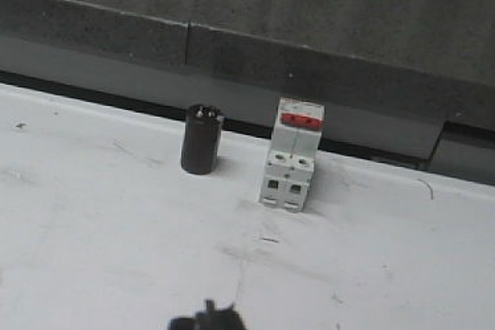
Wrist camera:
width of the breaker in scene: 3 cm
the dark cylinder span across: 3 cm
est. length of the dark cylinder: 6 cm
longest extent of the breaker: 8 cm
